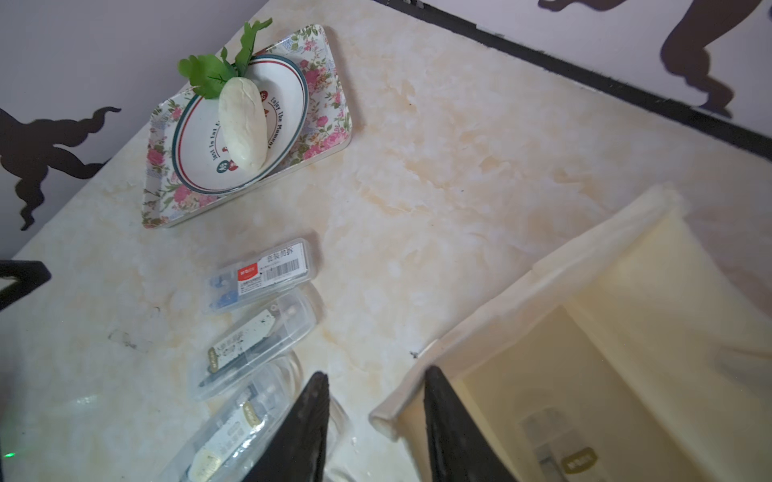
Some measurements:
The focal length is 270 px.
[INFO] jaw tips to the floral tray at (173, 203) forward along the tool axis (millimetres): 274
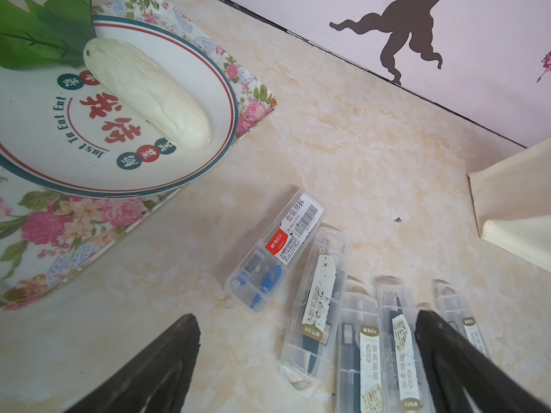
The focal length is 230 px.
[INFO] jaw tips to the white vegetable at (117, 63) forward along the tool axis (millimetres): 158
